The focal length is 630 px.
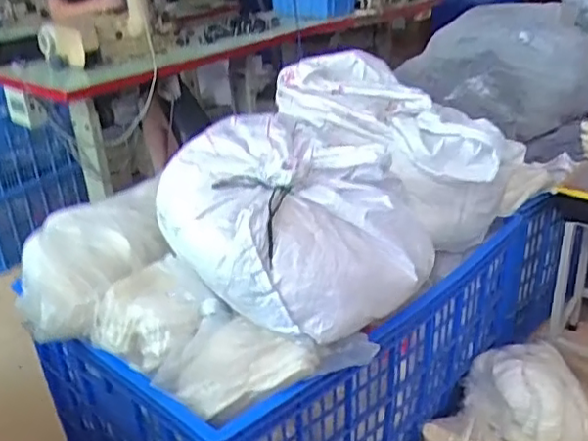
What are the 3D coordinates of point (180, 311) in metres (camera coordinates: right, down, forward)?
(-0.198, 0.158, 1.093)

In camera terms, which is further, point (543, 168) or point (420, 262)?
point (543, 168)

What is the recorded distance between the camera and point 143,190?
1414 millimetres

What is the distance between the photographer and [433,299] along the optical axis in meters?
1.25

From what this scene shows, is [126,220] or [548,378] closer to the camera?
[126,220]

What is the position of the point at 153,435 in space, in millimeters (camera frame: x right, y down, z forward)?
(-256, 391, 1140)

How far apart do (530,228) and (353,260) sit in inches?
29.39

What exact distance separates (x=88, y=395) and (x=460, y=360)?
0.85 metres

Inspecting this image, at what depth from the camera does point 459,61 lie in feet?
5.67

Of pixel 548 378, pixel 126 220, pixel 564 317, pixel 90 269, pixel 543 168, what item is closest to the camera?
pixel 90 269

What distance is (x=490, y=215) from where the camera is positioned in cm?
141.1

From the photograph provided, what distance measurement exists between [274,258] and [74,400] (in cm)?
65.6

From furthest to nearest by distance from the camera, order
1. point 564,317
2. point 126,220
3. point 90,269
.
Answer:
point 564,317
point 126,220
point 90,269

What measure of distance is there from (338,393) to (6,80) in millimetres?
1556

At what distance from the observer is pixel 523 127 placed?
1.75 metres

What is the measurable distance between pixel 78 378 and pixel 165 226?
392mm

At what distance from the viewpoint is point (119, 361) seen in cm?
111.0

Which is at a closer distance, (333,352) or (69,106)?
(333,352)

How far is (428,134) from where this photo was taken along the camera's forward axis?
1.26 m

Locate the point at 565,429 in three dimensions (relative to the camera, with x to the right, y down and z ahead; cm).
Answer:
(61.6, 47.6, 142.7)

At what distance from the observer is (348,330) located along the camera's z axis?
1.08 metres

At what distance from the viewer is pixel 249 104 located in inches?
99.89

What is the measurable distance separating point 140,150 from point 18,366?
1044mm
